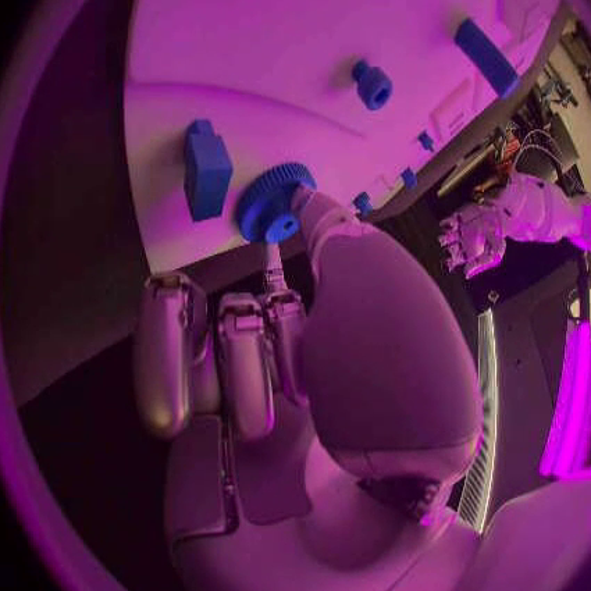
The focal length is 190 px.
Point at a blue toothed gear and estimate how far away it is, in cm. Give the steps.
Pixel: (273, 200)
Opposite edges: (256, 242), (289, 163)
Size in pixels = sqrt((289 - 256)**2 + (242 - 163)**2) = 86 px
Physical size ~ 5.1 cm
Distance = focal length * physical size / size in pixels = 190 * 5.1 / 86 = 11.3 cm
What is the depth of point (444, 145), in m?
0.261
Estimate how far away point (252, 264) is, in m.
0.228
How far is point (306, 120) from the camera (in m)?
0.078
